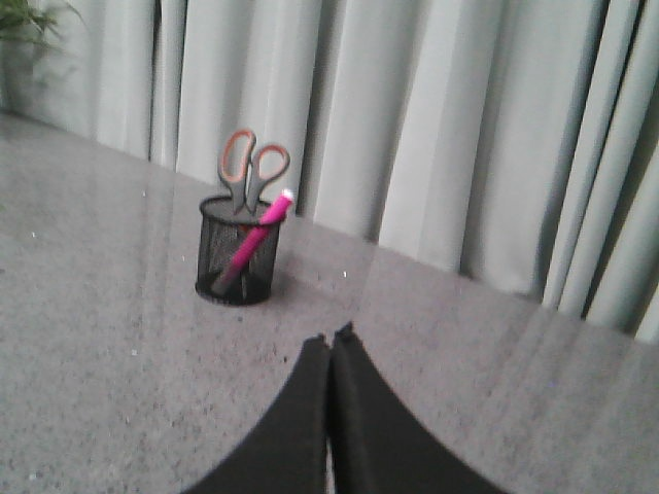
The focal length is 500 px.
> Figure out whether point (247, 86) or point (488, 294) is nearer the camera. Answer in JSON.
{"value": "point (488, 294)"}
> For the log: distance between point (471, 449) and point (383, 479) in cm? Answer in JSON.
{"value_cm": 36.4}
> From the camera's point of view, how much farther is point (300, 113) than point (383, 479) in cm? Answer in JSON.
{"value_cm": 73.1}
